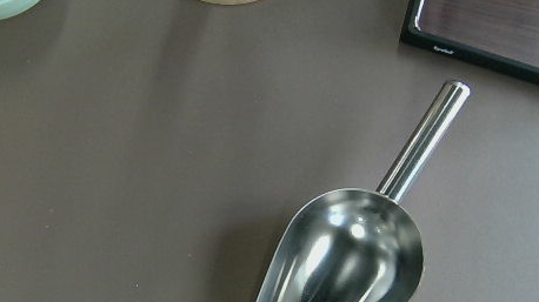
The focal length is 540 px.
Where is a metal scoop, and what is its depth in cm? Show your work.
Location: (346, 268)
Opposite edges: (310, 201), (423, 257)
Size in the image = √((423 − 310)² + (257 − 201)²) = 126 px
Actual size ≈ 8.4 cm
Depth = focal length × actual size ÷ size in the image = 540 × 8.4 ÷ 126 = 36.0 cm
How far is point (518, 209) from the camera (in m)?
0.420
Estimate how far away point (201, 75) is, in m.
0.418
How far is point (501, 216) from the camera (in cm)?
41.8
